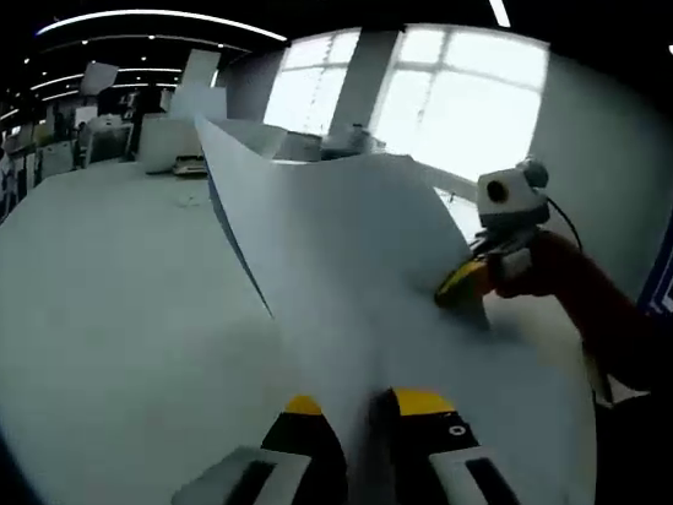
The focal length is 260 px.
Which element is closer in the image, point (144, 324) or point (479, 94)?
point (144, 324)

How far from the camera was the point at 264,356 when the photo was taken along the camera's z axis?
151mm

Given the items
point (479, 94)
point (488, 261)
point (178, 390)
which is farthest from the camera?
point (479, 94)

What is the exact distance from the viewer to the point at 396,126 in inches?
103.56

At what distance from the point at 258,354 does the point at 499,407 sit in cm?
17.4

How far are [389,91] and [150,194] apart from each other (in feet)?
9.870

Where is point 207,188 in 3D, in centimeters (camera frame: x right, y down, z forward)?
(-26.7, -13.4, 47.6)

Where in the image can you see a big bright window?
(439, 97)

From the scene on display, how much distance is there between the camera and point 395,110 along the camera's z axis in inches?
102.39

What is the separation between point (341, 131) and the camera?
120.17 inches

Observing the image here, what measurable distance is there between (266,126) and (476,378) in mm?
770

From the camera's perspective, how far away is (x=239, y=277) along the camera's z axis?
0.734 ft

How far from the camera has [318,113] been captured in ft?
11.014

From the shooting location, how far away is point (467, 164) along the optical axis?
2.176m

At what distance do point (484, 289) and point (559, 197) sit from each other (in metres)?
2.351

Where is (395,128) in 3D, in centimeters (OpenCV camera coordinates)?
(63.3, -142.2, 264.2)

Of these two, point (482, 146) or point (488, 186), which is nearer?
point (488, 186)

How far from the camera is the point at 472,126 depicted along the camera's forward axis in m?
2.057
